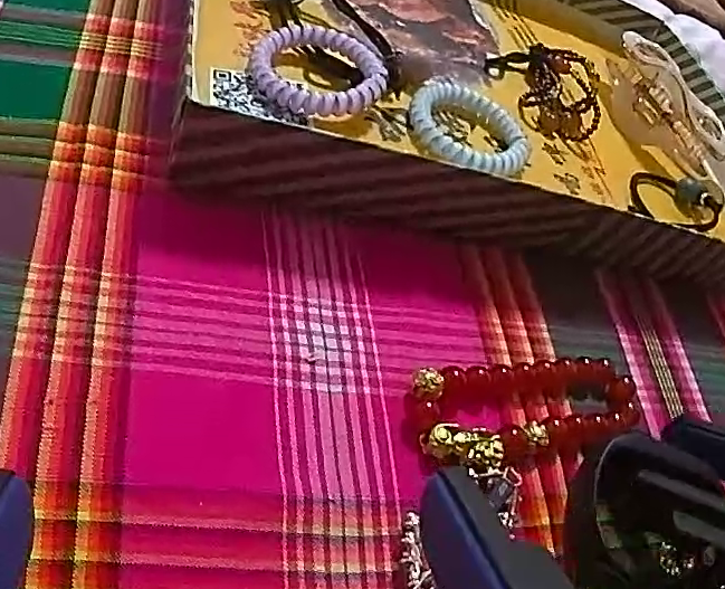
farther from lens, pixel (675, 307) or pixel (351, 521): pixel (675, 307)
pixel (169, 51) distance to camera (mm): 257
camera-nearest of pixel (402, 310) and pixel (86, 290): pixel (86, 290)
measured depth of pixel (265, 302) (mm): 199
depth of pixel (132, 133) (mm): 220
